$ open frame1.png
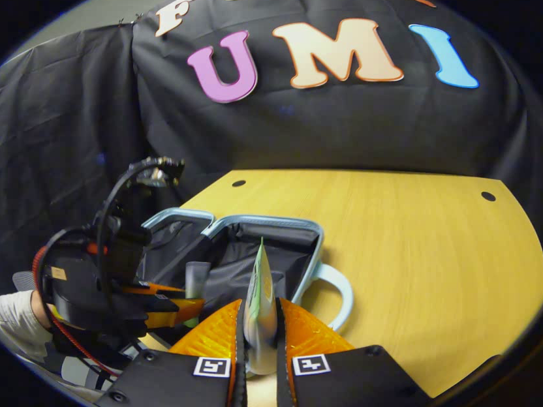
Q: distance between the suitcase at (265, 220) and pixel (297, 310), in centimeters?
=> approx. 31.8 cm
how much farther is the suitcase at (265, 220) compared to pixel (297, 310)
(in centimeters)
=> approx. 31.4 cm
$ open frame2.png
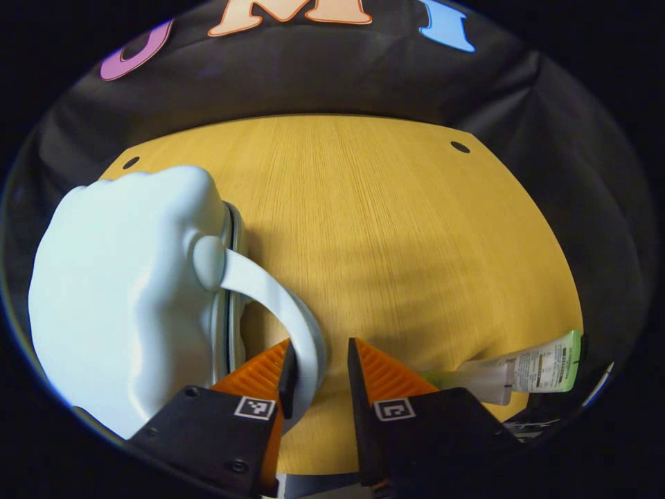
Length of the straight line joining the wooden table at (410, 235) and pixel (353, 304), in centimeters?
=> approx. 12.5 cm
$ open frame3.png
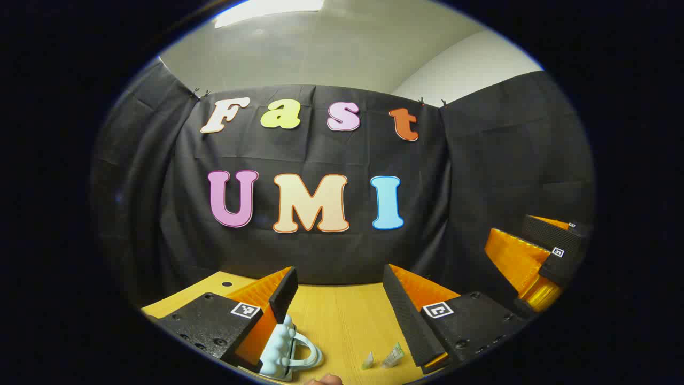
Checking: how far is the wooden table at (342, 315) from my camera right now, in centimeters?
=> approx. 46.0 cm
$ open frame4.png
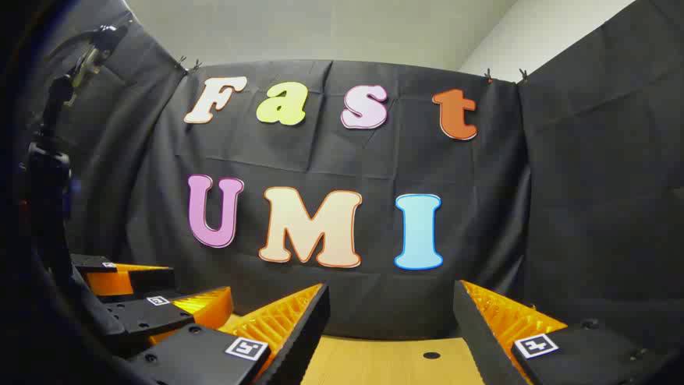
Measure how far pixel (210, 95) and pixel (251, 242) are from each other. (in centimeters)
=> approx. 82.8 cm
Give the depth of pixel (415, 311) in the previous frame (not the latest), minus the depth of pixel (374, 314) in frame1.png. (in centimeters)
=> -18.2 cm
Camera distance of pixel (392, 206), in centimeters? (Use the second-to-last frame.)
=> approx. 77.5 cm
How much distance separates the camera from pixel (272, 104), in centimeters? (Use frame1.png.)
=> approx. 61.8 cm
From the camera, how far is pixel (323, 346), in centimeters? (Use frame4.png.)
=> approx. 71.4 cm
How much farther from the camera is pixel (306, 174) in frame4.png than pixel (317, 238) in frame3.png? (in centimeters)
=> 17.4 cm
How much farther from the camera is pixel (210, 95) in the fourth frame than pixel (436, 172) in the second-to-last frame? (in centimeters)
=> 21.9 cm
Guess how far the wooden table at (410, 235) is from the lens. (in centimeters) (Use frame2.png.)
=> approx. 27.2 cm
